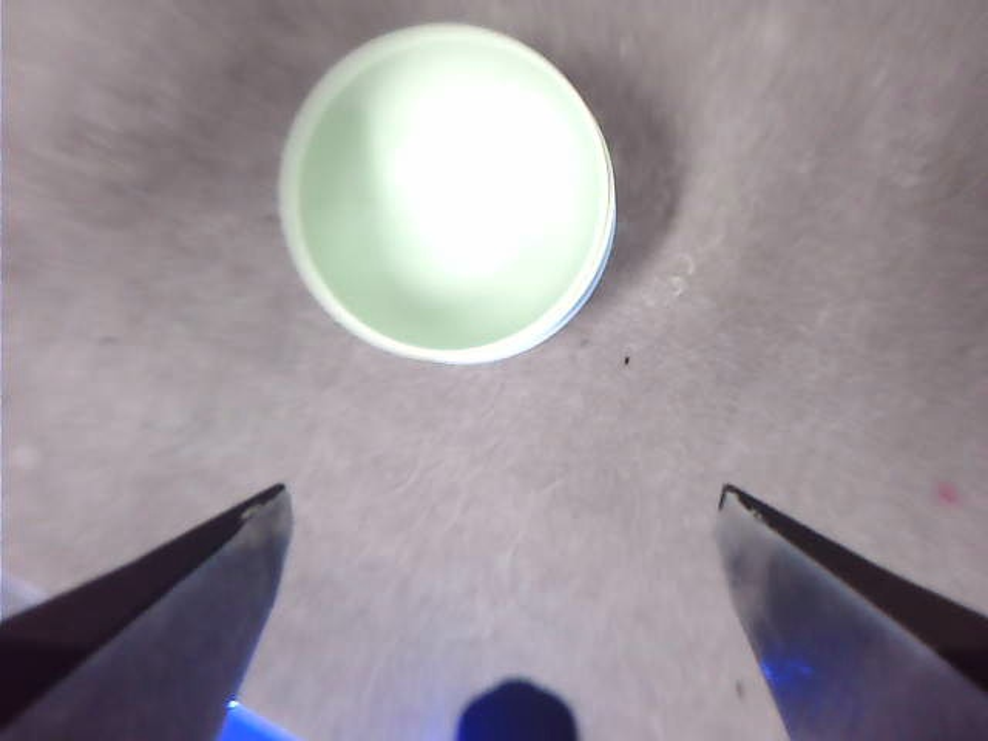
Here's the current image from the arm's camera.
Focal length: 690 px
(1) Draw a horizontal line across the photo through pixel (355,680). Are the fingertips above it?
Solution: Yes.
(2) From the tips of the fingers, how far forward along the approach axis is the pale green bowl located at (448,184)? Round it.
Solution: About 10 in.
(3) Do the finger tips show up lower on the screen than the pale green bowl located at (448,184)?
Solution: Yes.
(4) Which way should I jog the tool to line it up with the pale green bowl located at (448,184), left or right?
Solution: The answer is left.
